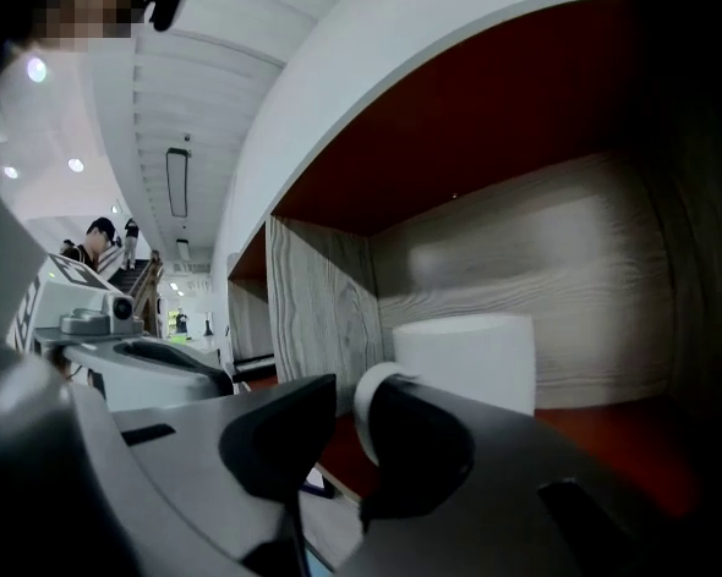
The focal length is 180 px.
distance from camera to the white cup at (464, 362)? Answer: About 80 millimeters from the camera.
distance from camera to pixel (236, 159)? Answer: About 1553 millimeters from the camera.
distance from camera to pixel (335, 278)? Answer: About 194 millimeters from the camera.
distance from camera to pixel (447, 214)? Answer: About 170 millimeters from the camera.
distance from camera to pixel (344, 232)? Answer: About 212 millimeters from the camera.
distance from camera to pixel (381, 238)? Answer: About 231 millimeters from the camera.
